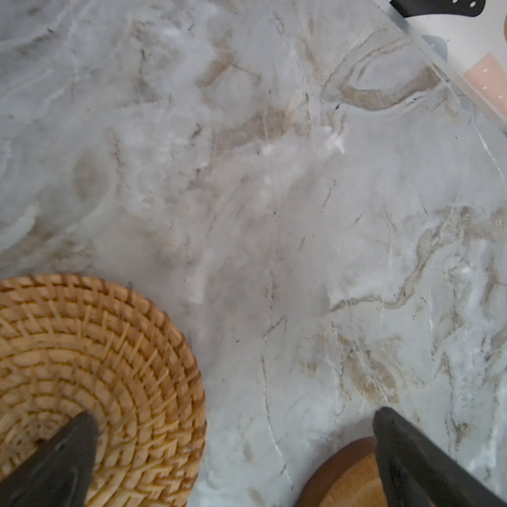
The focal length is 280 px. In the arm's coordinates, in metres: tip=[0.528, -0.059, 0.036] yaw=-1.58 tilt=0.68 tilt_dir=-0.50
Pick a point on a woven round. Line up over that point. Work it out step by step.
Woven round: pixel (28, 351)
Spot straight below the gripper: (208, 407)
Gap right in the picture ≈ -0.063 m
Gap up in the picture ≈ 0.025 m
Picture right, in the arm's axes = (cos(yaw), sin(yaw)) = (cos(-1.58), sin(-1.58)) = (-0.009, -1.000)
Picture up, in the arm's axes = (-sin(yaw), cos(yaw)) = (1.000, -0.009)
Move = gap right × picture right + gap up × picture up = -0.063 × (-0.009, -1.000) + 0.025 × (1.000, -0.009) = (0.026, 0.063) m
Goal = tip + move = (0.528, -0.059) + (0.026, 0.063) = (0.554, 0.004) m
Length of the move = √(0.026² + 0.063²) = 0.068 m
Lined up before moving (within 0.02 m)? 0.068 ≥ 0.02, so no
